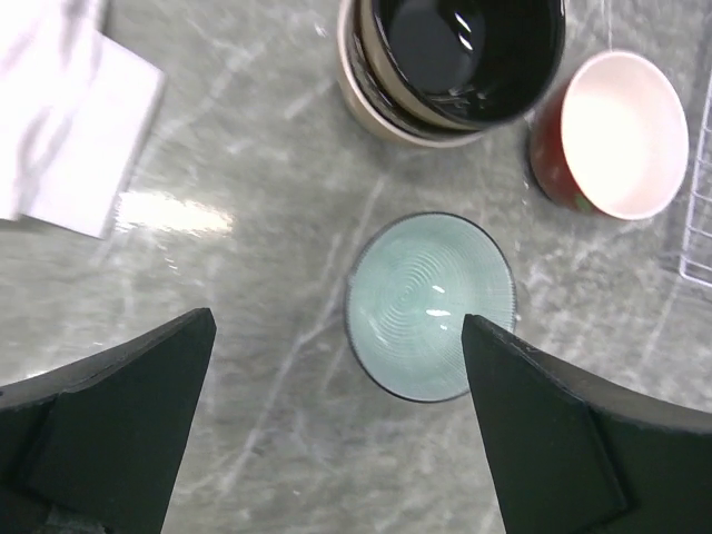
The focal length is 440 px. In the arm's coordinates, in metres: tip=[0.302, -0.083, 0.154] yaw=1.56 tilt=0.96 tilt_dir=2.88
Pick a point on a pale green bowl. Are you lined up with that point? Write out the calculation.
Pale green bowl: pixel (431, 269)
Going straight down, the gripper lands at: (273, 304)
Gap right in the image ≈ 0.105 m
Gap up in the image ≈ 0.024 m
Image right, in the arm's axes = (cos(yaw), sin(yaw)) = (cos(1.56), sin(1.56)) = (0.011, 1.000)
Image up, in the arm's axes = (-sin(yaw), cos(yaw)) = (-1.000, 0.011)
Move = gap right × image right + gap up × image up = 0.105 × (0.011, 1.000) + 0.024 × (-1.000, 0.011) = (-0.023, 0.105) m
Target = tip + move = (0.302, -0.083) + (-0.023, 0.105) = (0.279, 0.022) m
Distance to move = √((-0.023)² + 0.105²) = 0.107 m
Lined up (within 0.02 m)? 0.107 ≥ 0.02, so no
